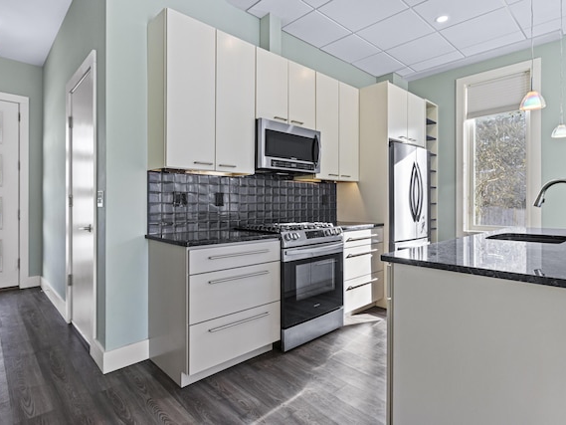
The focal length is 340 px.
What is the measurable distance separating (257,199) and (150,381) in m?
1.71

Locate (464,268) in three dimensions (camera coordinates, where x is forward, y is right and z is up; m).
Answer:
(1.12, 0.60, -0.19)

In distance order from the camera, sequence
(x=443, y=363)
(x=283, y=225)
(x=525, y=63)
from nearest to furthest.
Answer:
(x=443, y=363) → (x=283, y=225) → (x=525, y=63)

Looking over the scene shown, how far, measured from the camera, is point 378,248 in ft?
11.8

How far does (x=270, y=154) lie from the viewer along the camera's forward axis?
2848mm

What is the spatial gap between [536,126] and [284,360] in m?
3.76

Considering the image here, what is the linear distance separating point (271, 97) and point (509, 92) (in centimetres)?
309

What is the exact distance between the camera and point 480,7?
10.1 feet

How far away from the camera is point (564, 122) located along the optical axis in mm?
3604

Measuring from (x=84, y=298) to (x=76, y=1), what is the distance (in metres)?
2.54

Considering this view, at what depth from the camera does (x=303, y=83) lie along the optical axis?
321cm

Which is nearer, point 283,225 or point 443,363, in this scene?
point 443,363

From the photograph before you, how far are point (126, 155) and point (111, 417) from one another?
1598 mm

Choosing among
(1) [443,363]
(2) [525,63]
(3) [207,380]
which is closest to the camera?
(1) [443,363]

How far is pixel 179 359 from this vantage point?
82.7 inches

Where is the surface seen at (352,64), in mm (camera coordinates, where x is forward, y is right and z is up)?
(4345, 896, 1902)

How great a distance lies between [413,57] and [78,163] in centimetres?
386

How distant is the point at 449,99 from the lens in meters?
4.56

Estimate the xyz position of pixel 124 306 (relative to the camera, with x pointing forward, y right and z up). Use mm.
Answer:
(2392, -1104, -653)

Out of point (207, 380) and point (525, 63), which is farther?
point (525, 63)

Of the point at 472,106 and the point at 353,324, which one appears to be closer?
the point at 353,324

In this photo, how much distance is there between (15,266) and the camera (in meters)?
4.48

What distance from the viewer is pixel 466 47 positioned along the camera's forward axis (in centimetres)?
388
